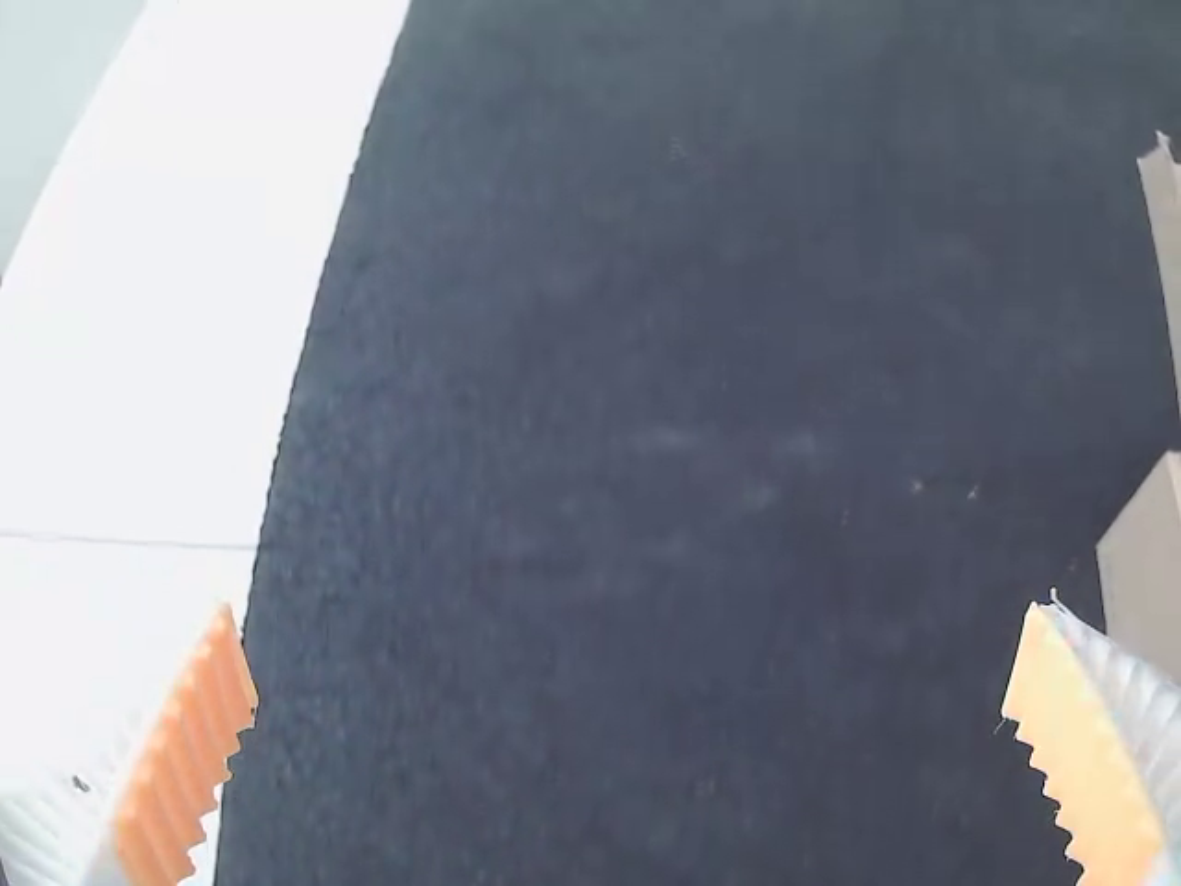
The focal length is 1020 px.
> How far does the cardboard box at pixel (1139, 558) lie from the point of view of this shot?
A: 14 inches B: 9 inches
A: 14 inches
